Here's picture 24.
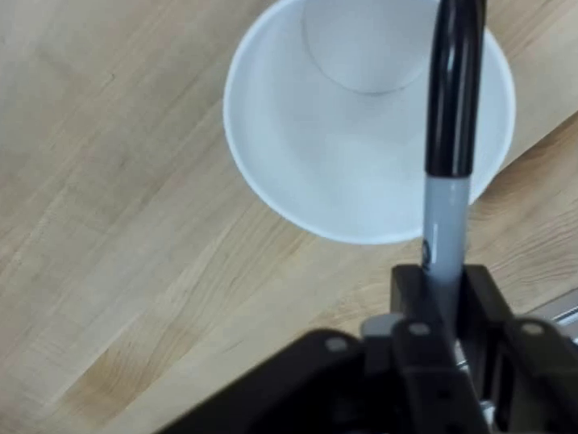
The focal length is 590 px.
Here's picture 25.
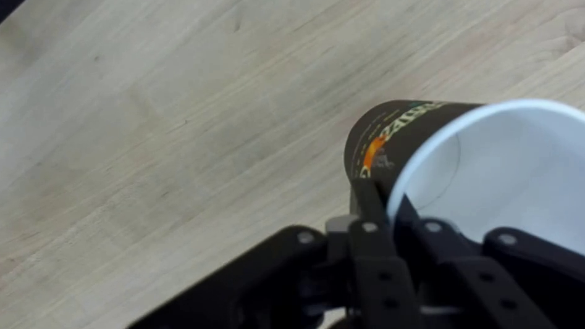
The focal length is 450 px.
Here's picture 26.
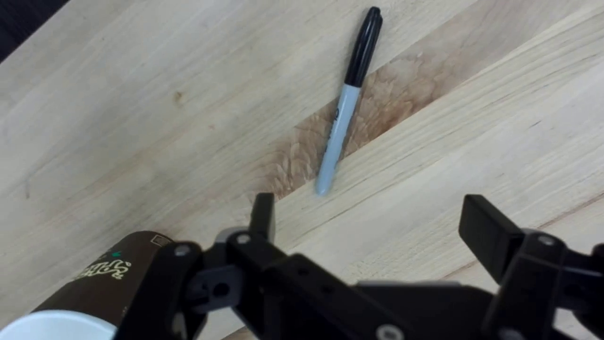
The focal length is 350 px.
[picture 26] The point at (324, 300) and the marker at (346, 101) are 178 mm apart.
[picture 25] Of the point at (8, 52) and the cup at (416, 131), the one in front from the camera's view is the cup at (416, 131).
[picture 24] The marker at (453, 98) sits 144 mm from the camera.
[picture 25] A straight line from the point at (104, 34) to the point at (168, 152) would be 75 mm long.
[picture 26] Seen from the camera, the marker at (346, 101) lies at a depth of 239 mm.
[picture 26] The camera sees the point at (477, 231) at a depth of 145 mm.
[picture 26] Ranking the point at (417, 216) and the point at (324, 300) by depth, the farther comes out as the point at (417, 216).
